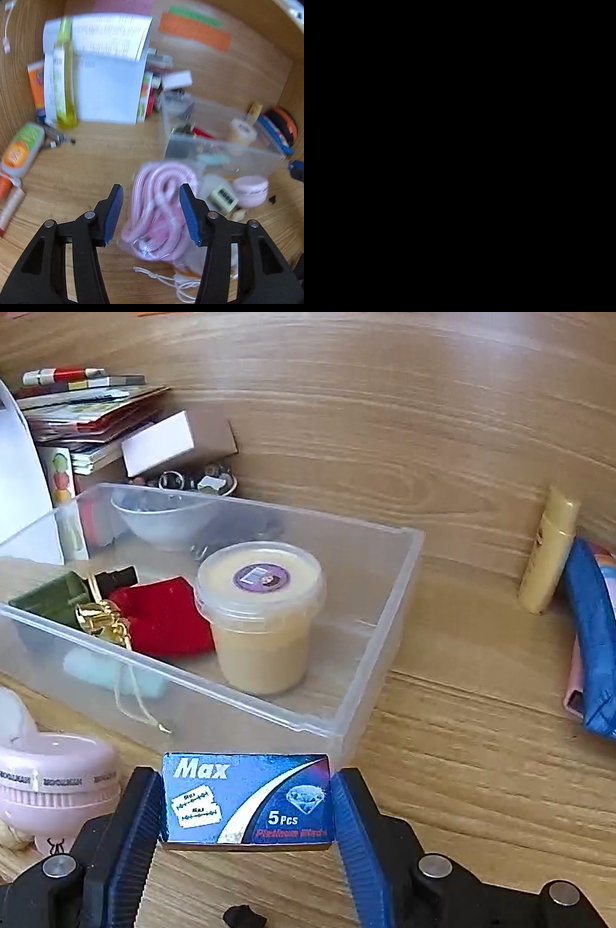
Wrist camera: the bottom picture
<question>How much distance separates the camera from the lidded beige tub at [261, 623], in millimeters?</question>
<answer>The depth is 210 mm.</answer>
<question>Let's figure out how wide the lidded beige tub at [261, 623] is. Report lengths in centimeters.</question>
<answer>My estimate is 6.0 cm.</answer>
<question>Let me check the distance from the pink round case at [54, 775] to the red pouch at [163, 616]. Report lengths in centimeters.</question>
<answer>About 15.1 cm.</answer>
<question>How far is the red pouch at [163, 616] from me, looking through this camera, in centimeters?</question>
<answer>Roughly 28.8 cm from the viewpoint.</answer>
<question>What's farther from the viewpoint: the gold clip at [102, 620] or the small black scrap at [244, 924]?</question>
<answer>The gold clip is the more distant one.</answer>
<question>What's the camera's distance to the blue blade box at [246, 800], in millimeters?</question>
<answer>It's roughly 113 mm from the lens.</answer>
